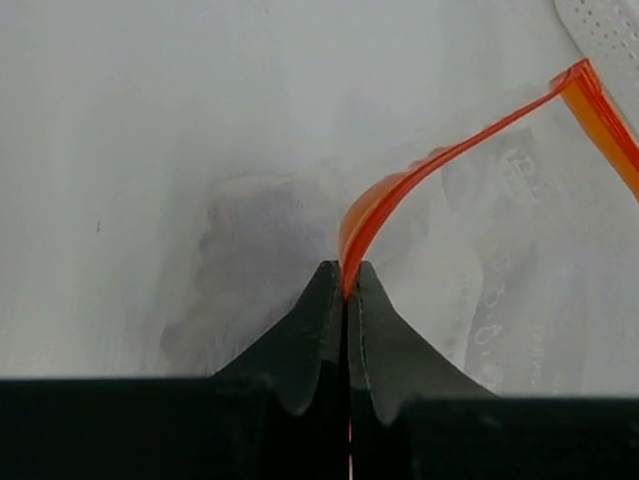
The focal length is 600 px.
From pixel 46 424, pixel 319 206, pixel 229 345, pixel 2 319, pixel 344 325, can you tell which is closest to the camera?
pixel 46 424

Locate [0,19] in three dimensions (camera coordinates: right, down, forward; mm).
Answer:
(-190, -132, 353)

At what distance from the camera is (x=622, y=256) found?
18.59 inches

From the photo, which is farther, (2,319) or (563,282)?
(563,282)

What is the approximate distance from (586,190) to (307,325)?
43.1 cm

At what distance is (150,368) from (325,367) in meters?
0.291

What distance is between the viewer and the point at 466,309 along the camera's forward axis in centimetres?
41.7

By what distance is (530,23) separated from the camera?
0.480m

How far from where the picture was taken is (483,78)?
1.496ft

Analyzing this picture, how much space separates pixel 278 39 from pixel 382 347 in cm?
35.3

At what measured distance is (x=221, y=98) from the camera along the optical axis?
15.30 inches

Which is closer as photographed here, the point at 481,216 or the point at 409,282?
the point at 409,282

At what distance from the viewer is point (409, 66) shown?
0.437 m

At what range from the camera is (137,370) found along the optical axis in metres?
0.351

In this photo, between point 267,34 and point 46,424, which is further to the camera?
point 267,34

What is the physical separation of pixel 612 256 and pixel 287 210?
0.875ft

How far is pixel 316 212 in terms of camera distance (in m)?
0.398

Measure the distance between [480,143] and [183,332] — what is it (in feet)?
0.832

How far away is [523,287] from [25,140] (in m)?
0.344

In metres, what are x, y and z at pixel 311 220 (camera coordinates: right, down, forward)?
(-0.005, -0.013, 0.396)

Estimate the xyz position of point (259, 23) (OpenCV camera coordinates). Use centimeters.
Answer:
(-4.1, -14.9, 40.5)

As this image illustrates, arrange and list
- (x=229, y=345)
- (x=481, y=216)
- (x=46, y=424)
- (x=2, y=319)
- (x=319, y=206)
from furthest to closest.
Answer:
(x=481, y=216)
(x=319, y=206)
(x=229, y=345)
(x=2, y=319)
(x=46, y=424)

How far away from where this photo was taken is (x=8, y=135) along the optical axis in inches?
13.64
